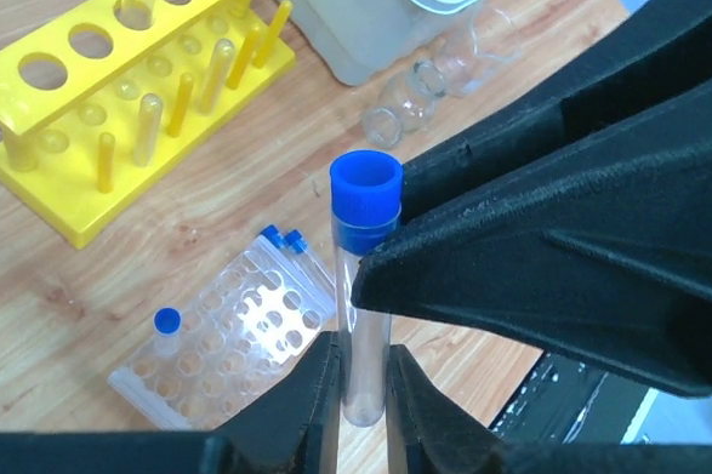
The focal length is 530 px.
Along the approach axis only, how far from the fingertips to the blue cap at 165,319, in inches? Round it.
For the fingertips to be even with the blue cap at 165,319, the arm must advance 3 in.
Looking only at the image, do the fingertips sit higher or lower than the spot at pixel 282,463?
The fingertips are higher in the image.
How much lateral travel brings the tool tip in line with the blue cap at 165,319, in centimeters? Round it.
In the left-right direction, the blue cap at 165,319 is displaced from the claw by 10 cm to the left.
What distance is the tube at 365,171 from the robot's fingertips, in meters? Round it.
The tube at 365,171 lies roughly 0.07 m from the fingertips.
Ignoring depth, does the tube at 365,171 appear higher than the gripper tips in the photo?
Yes.
